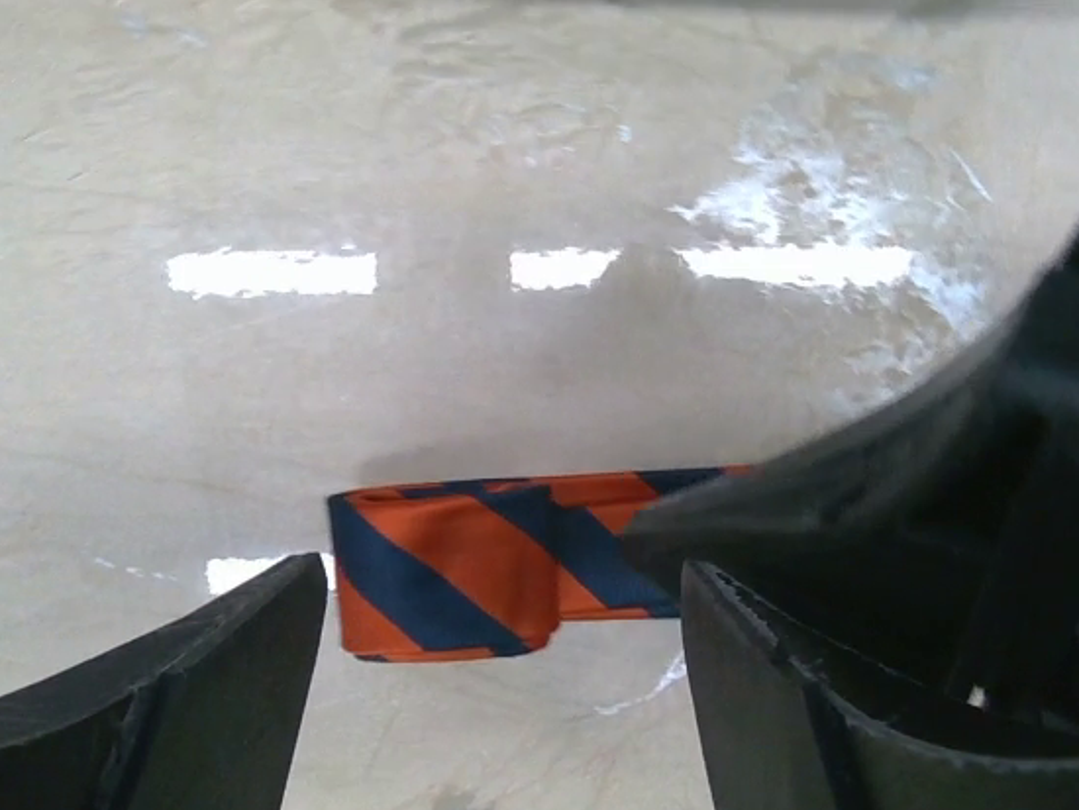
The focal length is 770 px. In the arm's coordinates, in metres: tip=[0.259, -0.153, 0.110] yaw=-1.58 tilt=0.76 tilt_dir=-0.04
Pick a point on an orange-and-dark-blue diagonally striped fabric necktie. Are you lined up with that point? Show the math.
Orange-and-dark-blue diagonally striped fabric necktie: at (462, 569)
Spot straight below the gripper: (502, 526)
Gap right in the image ≈ -0.011 m
Gap up in the image ≈ -0.012 m
Image right, in the arm's axes = (cos(yaw), sin(yaw)) = (cos(-1.58), sin(-1.58)) = (-0.009, -1.000)
Image up, in the arm's axes = (-sin(yaw), cos(yaw)) = (1.000, -0.009)
Move = gap right × image right + gap up × image up = -0.011 × (-0.009, -1.000) + (-0.012) × (1.000, -0.009) = (-0.012, 0.011) m
New position = tip + move = (0.259, -0.153) + (-0.012, 0.011) = (0.247, -0.142) m
Length of the move = √((-0.012)² + 0.011²) = 0.016 m
Lined up (within 0.02 m)? 0.016 < 0.02, so yes
